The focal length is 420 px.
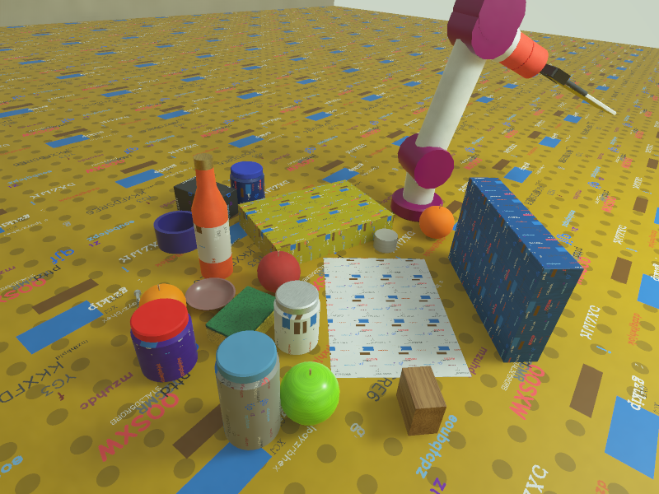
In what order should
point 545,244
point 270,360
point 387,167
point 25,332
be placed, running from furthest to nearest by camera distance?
point 387,167, point 25,332, point 545,244, point 270,360

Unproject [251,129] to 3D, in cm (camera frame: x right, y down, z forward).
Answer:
(-27.0, -40.7, 145.2)

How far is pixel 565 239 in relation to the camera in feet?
3.163

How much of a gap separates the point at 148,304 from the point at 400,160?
65.0cm

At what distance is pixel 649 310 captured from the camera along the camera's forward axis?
0.772m

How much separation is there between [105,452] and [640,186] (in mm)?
1451

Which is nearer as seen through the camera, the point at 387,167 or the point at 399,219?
the point at 399,219

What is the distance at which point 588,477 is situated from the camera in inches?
20.06

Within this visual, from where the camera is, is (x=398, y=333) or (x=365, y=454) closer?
(x=365, y=454)

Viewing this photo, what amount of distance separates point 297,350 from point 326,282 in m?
0.187

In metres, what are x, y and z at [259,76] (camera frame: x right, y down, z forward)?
(-0.348, -0.854, 2.093)

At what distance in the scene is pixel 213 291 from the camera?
2.451 ft

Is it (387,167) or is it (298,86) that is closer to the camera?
(387,167)

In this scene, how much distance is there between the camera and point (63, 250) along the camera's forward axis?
82.8 cm

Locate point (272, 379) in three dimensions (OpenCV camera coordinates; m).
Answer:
(-0.063, 0.145, 0.459)

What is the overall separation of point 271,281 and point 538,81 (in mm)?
2281

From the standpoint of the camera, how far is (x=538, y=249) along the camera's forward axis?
58.2 cm

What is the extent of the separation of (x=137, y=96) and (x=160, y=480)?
1.611 meters

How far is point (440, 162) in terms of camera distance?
91.8 centimetres

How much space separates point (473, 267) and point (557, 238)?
0.342 m

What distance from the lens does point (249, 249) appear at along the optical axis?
0.866 metres

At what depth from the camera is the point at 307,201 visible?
3.075 ft

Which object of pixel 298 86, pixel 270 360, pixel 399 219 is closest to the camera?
pixel 270 360
